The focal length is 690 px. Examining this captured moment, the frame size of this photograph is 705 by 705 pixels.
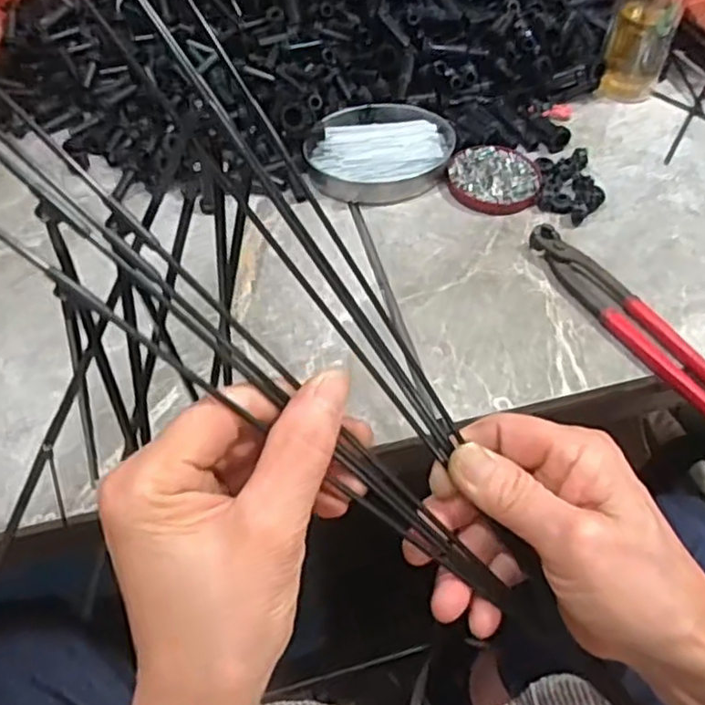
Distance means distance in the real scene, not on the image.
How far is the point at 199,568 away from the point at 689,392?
36.4 centimetres

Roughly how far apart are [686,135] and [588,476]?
514mm

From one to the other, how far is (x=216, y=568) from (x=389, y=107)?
0.501m

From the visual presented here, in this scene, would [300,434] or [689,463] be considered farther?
[689,463]

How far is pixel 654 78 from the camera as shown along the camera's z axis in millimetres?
680

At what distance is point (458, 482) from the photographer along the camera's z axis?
11.20 inches

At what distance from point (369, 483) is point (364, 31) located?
533 millimetres

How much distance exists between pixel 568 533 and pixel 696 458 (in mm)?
484

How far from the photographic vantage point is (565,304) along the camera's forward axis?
518mm

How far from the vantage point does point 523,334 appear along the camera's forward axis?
501 millimetres

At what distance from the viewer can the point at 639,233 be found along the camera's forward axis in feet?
1.850

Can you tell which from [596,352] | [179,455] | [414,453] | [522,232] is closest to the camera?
[179,455]

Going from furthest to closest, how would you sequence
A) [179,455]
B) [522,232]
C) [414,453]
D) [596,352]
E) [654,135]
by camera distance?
[654,135], [522,232], [596,352], [414,453], [179,455]

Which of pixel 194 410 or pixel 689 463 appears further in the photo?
pixel 689 463

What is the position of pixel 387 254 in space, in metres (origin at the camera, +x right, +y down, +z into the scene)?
(0.029, -0.079, 0.548)

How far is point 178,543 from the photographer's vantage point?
23.0 cm

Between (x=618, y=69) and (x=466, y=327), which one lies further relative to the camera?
(x=618, y=69)

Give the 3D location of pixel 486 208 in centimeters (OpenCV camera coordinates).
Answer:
(11.6, -12.5, 57.9)

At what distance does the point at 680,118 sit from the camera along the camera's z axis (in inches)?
25.84

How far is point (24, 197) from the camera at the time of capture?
0.588 metres

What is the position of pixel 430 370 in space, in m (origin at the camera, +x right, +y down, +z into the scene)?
(0.055, 0.012, 0.485)

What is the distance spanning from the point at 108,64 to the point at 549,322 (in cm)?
47.5

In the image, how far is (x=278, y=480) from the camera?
0.238 meters
